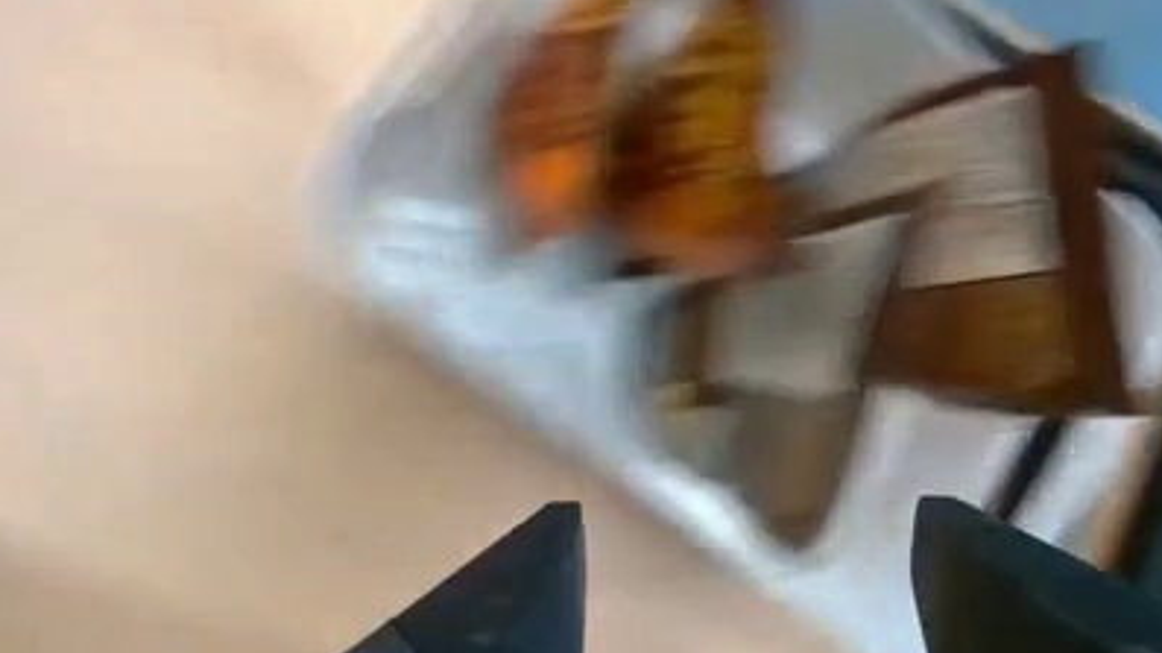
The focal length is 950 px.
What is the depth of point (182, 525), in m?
0.259
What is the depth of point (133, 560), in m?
0.256
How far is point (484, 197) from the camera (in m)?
0.274
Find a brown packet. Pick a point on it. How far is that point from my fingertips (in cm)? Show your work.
Where the fingertips would meet: at (734, 559), depth ≈ 10.9 cm
Brown packet: at (993, 338), depth ≈ 20.4 cm
Ahead = object depth − fingertip depth = 20.4 − 10.9 = 9.5 cm
Right of the fingertips ≈ 6.5 cm
Down from the fingertips ≈ -3.1 cm
Distance = √(ahead² + right² + down²) = √(9.5² + 6.5² + (-3.1)²) = 11.9 cm
